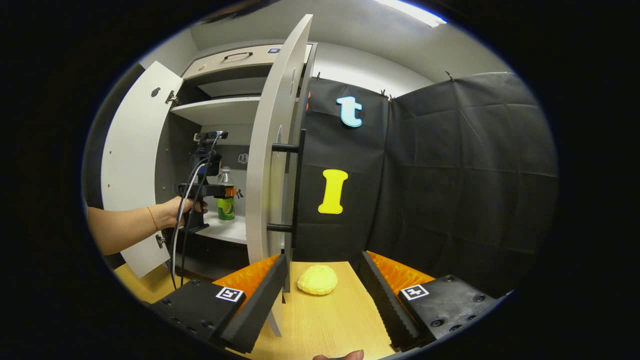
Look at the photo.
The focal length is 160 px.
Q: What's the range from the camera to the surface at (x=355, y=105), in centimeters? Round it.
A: Roughly 101 cm.
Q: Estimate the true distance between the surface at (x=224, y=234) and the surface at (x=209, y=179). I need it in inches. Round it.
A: Around 14 in.
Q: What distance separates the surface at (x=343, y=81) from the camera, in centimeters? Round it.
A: I'd estimate 107 cm.
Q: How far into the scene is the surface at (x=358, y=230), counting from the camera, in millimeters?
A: About 1069 mm.
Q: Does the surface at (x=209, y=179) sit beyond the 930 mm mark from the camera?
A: No.
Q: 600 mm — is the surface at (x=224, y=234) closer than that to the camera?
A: Yes.
